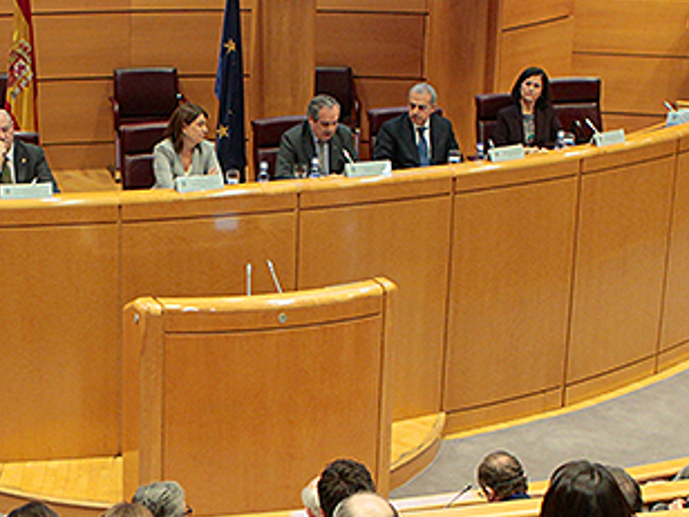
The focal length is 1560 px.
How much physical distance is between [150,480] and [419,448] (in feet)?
4.80

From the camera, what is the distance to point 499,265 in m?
7.41

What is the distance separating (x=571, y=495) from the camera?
3774 mm

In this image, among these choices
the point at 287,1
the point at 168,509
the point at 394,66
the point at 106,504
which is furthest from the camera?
the point at 394,66

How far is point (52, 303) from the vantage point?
6.39 m

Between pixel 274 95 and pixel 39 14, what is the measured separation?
6.67 ft

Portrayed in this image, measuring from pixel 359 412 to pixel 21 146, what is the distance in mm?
2152

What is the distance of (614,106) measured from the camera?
39.8 ft

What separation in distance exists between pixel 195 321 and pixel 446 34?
5288 mm

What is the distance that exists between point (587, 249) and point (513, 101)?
143 centimetres

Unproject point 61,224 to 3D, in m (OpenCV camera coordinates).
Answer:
(-1.16, -0.14, 6.32)

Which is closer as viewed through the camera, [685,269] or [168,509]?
[168,509]

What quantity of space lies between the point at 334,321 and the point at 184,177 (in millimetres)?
967

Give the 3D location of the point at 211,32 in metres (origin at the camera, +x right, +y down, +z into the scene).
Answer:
(-0.91, -1.55, 10.70)

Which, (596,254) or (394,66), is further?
(394,66)

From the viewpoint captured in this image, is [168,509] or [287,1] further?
[287,1]

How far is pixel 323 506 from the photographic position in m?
4.65

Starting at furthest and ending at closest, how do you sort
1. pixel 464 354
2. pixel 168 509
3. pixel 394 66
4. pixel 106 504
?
pixel 394 66 → pixel 464 354 → pixel 106 504 → pixel 168 509

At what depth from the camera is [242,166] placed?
8727 millimetres

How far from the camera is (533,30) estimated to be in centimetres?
1105

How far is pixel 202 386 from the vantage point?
589cm

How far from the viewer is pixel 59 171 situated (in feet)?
34.8

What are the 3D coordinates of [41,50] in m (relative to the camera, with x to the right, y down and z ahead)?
(-2.02, -1.40, 10.33)
